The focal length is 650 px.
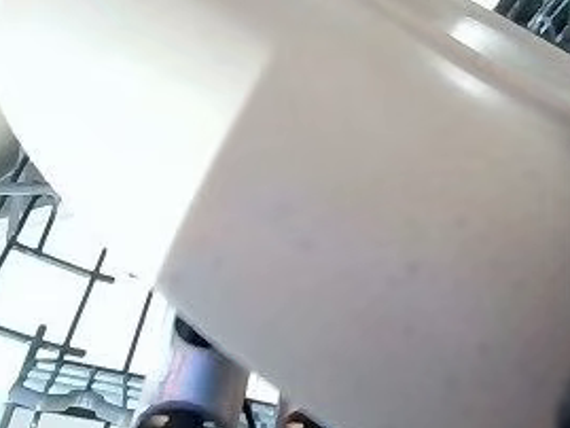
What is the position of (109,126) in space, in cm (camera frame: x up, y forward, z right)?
(1.2, 9.3, -2.4)

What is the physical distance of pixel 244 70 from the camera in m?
0.087

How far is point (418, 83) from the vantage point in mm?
83

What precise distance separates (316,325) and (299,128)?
0.98 inches

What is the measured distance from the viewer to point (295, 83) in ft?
0.280

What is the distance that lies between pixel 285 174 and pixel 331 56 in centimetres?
1.7

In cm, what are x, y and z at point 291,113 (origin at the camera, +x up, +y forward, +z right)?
(1.3, 8.5, 0.1)

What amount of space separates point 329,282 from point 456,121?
2.6cm

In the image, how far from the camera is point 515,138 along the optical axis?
0.258 ft

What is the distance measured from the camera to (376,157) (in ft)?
0.268

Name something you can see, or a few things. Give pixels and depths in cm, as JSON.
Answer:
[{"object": "cream plate", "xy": [335, 261], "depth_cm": 8.1}]

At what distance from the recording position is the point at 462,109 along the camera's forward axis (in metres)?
0.081

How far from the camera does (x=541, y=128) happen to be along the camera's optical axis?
3.11 inches

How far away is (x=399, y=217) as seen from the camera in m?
0.080

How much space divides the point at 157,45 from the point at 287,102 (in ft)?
0.067
